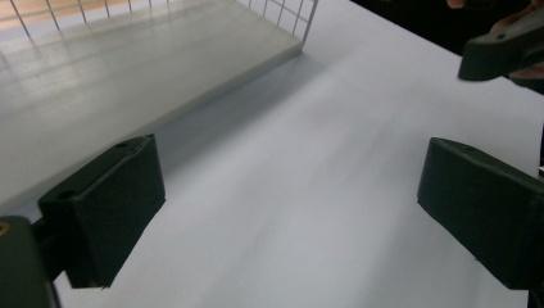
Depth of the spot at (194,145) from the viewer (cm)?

Estimated at 23.3 centimetres.

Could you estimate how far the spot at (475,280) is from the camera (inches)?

Roughly 8.1 inches.

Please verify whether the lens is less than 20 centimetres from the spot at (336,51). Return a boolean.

false

